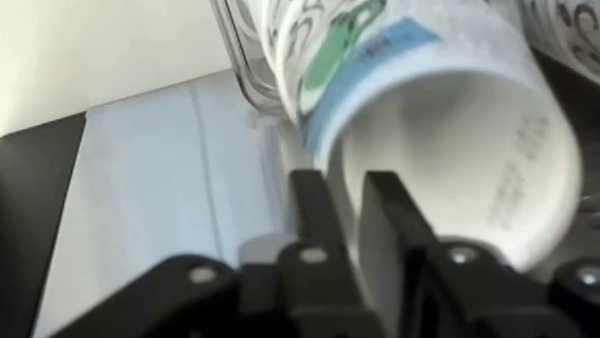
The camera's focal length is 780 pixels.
Which is farther away in this picture, the point at (7, 335) or the cup seen at (439, 22)? -> The point at (7, 335).
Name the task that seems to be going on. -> gripping a paper cup
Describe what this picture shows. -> A black gripper reaches toward the rim of a white paper cup with green and blue markings lying on its side, with a pale surface to the left and another patterned white item at the upper right.
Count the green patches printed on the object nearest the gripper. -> one
